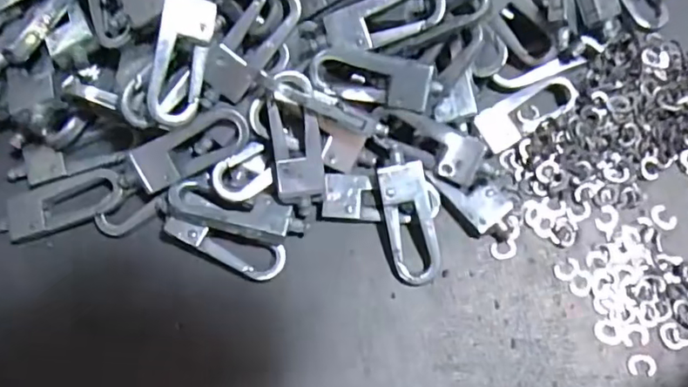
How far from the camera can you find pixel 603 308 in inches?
6.92

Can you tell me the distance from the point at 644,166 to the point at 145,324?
170 millimetres

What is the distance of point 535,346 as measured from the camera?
0.570 feet

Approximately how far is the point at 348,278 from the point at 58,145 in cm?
10.4

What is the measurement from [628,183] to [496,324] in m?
0.064

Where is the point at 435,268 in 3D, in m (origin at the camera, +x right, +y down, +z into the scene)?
(0.029, 0.023, 0.176)

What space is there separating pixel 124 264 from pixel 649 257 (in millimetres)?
169

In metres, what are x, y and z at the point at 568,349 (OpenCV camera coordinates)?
(0.070, 0.049, 0.174)

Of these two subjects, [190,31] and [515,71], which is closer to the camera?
[190,31]

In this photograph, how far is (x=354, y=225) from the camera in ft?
0.600

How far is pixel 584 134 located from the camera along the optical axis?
0.606 ft

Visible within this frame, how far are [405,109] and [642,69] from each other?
3.25 inches

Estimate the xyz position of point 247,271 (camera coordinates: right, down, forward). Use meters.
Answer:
(-0.030, 0.024, 0.175)

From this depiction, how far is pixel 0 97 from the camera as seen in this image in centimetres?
17.7

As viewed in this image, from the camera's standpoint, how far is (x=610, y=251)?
180 mm

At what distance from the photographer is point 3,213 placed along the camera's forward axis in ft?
0.591

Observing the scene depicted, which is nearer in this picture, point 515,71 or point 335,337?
point 335,337

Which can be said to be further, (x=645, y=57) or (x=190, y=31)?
(x=645, y=57)

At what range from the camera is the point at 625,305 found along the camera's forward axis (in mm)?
175

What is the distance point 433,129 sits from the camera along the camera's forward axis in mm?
181

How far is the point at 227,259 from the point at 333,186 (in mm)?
41
